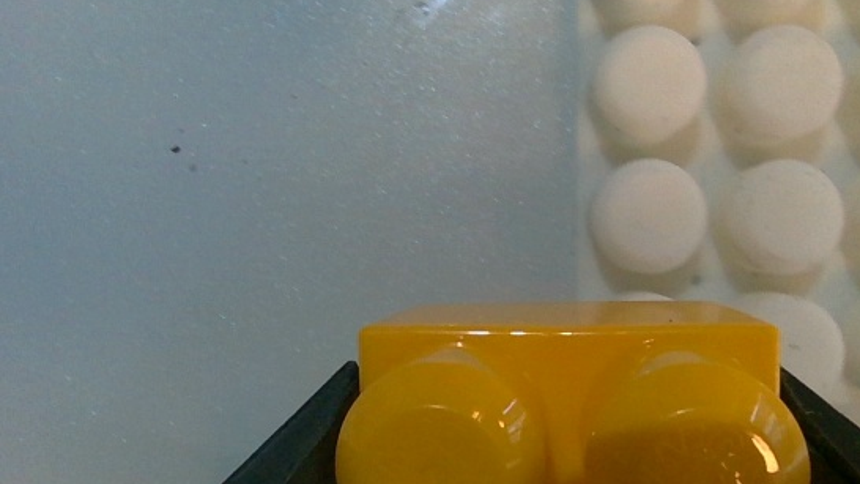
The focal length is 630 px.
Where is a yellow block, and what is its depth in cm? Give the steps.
Position in the image: (632, 421)
Opposite edges: (339, 441), (802, 441)
Apparent size = 802 − 339 = 463 px
True size ≈ 5.5 cm
Distance = focal length × true size / apparent size = 630 × 5.5 / 463 = 7.5 cm
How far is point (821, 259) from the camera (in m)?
0.14
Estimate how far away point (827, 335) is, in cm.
14.1
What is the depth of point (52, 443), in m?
0.17
